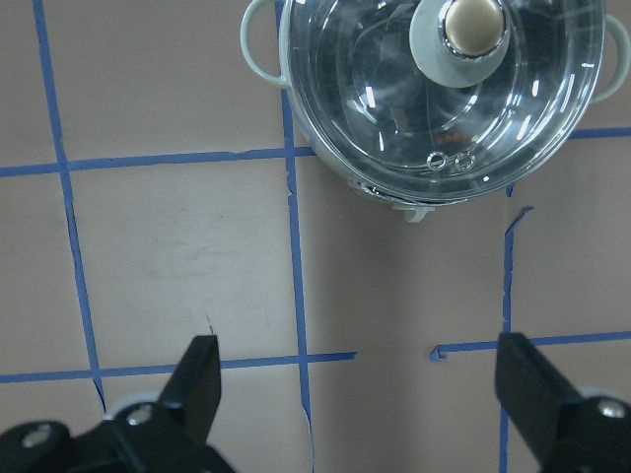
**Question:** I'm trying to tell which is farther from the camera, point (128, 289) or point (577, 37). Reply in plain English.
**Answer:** Seen from the camera, of point (128, 289) and point (577, 37) the further one is point (128, 289).

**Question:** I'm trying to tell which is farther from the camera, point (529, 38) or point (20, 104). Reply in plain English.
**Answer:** Seen from the camera, of point (529, 38) and point (20, 104) the further one is point (20, 104).

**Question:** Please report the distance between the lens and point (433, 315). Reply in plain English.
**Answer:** From where the picture was taken, point (433, 315) is about 53.5 cm away.

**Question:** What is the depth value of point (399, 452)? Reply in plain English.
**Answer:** The estimated depth of point (399, 452) from the camera is 56.8 cm.

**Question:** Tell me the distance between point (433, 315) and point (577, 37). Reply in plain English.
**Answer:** A straight line from point (433, 315) to point (577, 37) would be 31.3 cm long.

